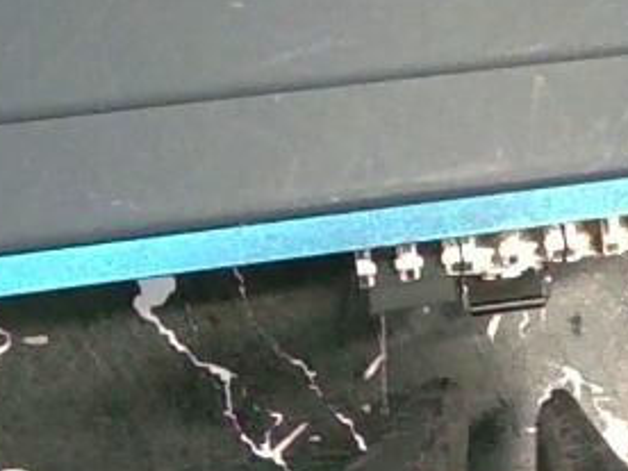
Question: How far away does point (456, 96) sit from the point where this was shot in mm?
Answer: I'd say 123 mm.

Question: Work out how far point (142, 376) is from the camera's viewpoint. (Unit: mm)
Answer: About 167 mm from the camera.

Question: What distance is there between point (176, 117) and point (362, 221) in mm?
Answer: 26 mm or so.

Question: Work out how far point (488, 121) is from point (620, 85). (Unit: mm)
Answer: About 18 mm, straight-line.

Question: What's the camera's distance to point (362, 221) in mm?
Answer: About 123 mm.

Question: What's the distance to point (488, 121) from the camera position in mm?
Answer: It's about 123 mm away.

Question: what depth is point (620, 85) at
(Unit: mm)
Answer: I'd say 122 mm.

